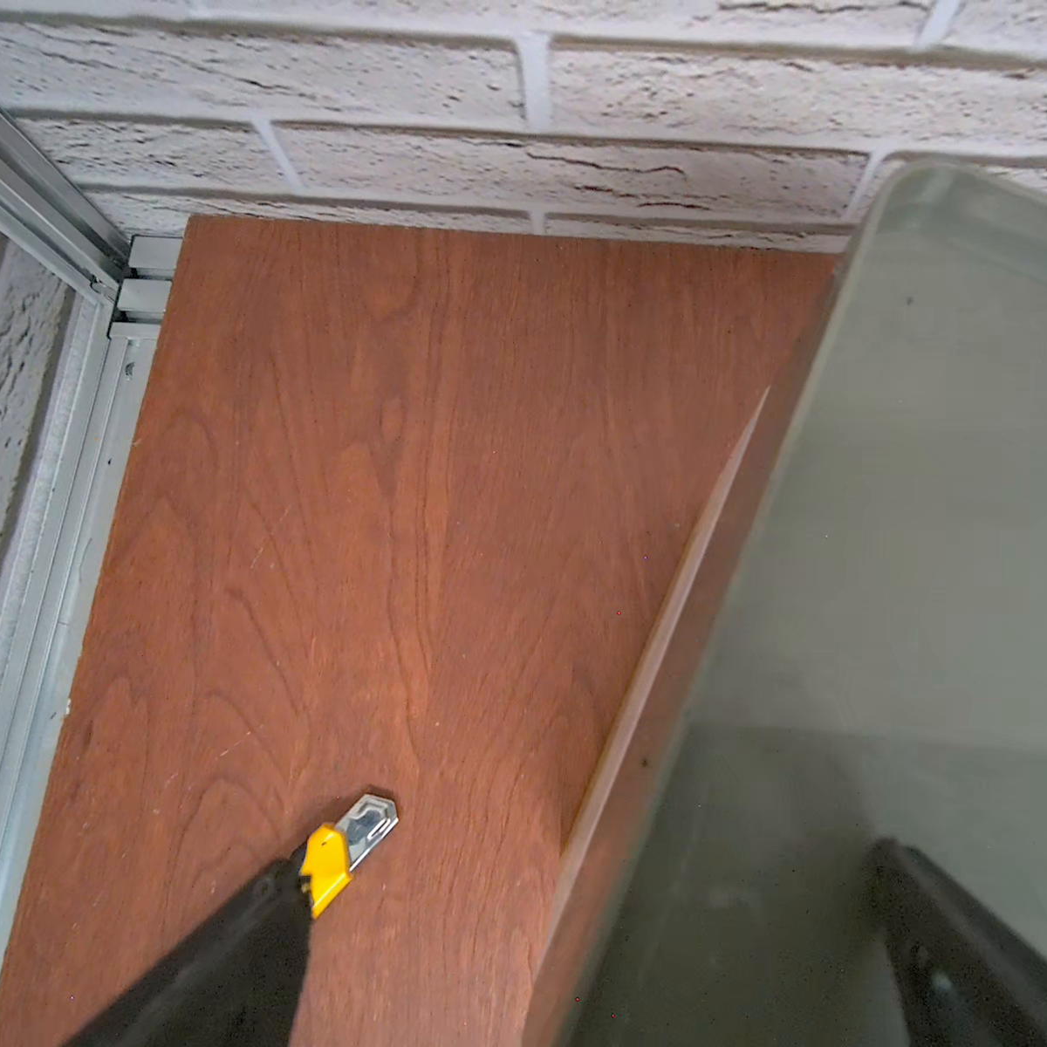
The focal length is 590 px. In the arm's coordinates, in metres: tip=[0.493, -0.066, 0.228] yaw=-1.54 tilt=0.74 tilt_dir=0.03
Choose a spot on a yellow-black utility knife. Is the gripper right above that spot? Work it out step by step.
Yellow-black utility knife: pixel (346, 852)
Where the gripper would land: (598, 872)
Offset right in the picture ≈ -0.123 m
Offset up in the picture ≈ -0.036 m (as if seen from straight overhead; perspective puts the point's pixel above the landing spot)
Picture right, in the arm's axes = (cos(yaw), sin(yaw)) = (cos(-1.54), sin(-1.54)) = (0.031, -1.000)
Picture up, in the arm's axes = (-sin(yaw), cos(yaw)) = (1.000, 0.031)
Move = offset right · picture right + offset up · picture up = -0.123 · (0.031, -1.000) + (-0.036) · (1.000, 0.031) = (-0.040, 0.122) m
New position = tip + move = (0.493, -0.066) + (-0.040, 0.122) = (0.453, 0.056) m
Distance to move = √((-0.040)² + 0.122²) = 0.128 m
Lined up (within 0.02 m)? 0.128 ≥ 0.02, so no
